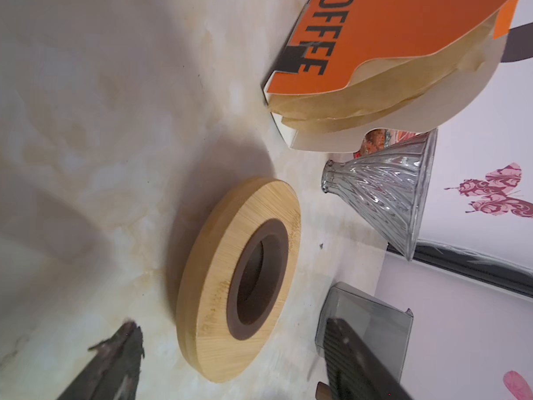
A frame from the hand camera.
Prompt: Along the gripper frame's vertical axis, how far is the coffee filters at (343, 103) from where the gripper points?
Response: up by 1.8 in

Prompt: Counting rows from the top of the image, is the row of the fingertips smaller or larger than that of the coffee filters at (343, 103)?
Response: larger

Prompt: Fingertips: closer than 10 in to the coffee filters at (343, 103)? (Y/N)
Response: Y

